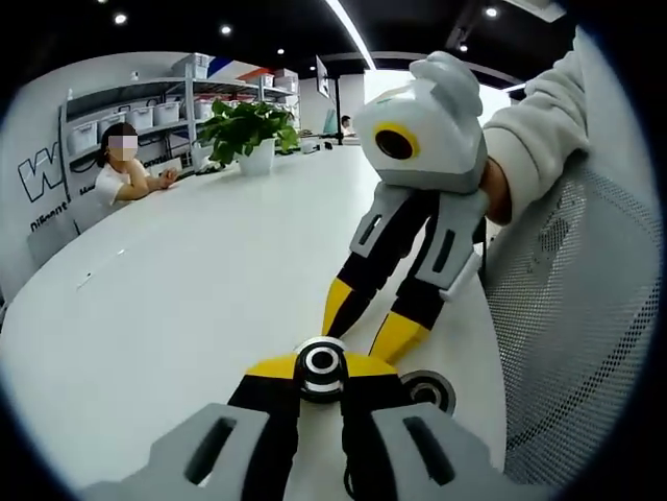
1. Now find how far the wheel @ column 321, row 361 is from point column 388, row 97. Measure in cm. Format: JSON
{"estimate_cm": 15.8}
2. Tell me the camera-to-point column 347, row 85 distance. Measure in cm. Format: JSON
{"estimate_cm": 440.6}
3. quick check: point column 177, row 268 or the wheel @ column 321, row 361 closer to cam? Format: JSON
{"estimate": "wheel @ column 321, row 361"}
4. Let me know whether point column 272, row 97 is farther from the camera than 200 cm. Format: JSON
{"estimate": true}
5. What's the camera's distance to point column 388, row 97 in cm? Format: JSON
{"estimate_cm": 9.4}
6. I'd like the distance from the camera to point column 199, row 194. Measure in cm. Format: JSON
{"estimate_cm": 58.5}
